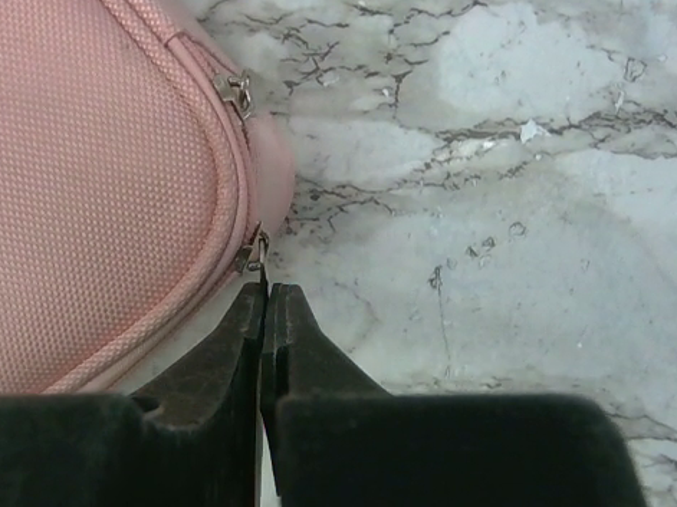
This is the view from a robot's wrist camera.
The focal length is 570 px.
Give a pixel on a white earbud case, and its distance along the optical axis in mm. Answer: This image doesn't seem to have a white earbud case in it.
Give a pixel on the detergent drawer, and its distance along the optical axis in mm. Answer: This photo doesn't show any detergent drawer.
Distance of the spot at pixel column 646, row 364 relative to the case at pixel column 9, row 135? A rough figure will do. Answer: approx. 229 mm
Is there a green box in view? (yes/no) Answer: no
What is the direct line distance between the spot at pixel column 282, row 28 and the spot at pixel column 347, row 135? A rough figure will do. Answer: approx. 48 mm
